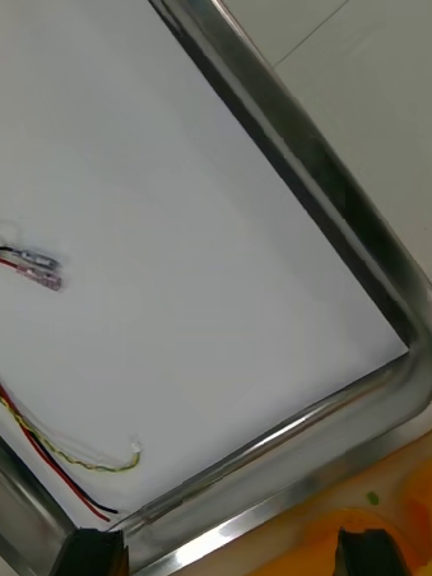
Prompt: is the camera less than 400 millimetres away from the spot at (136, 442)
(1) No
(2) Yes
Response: 2

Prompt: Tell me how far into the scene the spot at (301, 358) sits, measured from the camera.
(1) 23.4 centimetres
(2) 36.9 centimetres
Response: 1

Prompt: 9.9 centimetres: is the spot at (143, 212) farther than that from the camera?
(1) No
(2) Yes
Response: 2

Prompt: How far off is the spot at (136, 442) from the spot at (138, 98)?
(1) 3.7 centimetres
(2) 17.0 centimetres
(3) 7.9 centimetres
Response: 2

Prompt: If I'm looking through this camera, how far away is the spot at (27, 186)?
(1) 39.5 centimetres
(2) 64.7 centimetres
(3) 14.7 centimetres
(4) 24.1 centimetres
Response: 4

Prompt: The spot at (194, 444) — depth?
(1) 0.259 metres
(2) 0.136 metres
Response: 1

